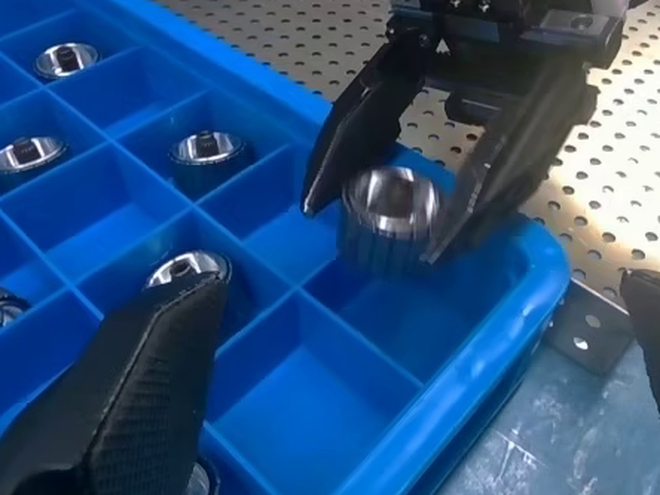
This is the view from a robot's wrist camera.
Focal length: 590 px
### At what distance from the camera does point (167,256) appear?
~22.9 cm

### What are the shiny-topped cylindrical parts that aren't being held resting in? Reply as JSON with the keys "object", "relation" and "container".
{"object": "shiny-topped cylindrical parts", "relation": "in", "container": "blue divided tray"}

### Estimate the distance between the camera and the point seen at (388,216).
~18.7 cm

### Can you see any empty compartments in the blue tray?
Yes, several of the tray's compartments are empty.

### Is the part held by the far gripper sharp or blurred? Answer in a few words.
Slightly blurred, as if moving.

